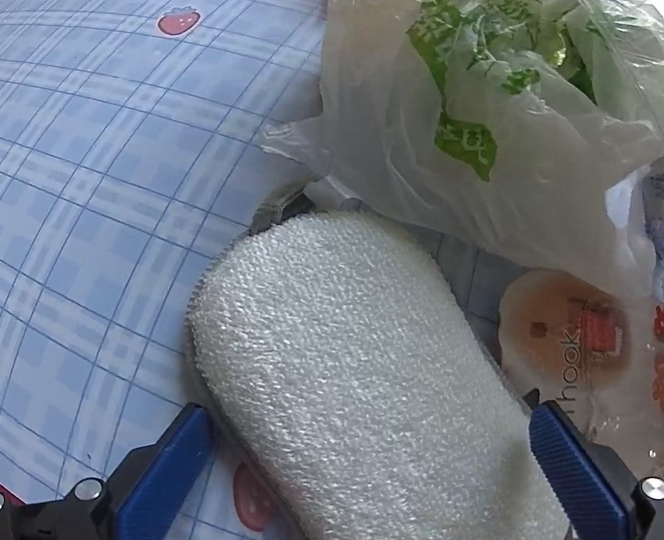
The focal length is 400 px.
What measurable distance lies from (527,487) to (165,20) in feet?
0.805

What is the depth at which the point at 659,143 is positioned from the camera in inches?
3.17

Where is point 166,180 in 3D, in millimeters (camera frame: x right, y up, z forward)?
(-57, 31, 126)

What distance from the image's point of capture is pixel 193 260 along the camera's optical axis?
0.387ft

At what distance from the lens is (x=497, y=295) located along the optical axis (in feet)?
0.428

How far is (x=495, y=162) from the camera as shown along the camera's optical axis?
101 millimetres

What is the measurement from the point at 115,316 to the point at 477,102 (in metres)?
0.121

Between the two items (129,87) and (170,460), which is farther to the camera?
(129,87)

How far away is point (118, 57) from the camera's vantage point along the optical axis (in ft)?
0.470

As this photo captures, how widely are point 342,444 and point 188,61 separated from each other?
0.158 meters

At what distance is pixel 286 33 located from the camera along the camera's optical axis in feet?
0.528

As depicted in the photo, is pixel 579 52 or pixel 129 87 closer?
pixel 579 52

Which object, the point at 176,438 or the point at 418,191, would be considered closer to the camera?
the point at 176,438

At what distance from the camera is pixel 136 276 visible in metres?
0.113

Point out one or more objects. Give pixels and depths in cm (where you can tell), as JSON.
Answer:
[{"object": "flat clear packet", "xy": [598, 349]}, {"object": "white sponge", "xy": [373, 419], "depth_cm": 9.6}, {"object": "round tabletop", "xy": [21, 143]}]

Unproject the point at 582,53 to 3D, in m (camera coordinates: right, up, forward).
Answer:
(0.078, 0.073, 0.095)

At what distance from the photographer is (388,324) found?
106 mm

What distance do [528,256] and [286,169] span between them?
0.085m
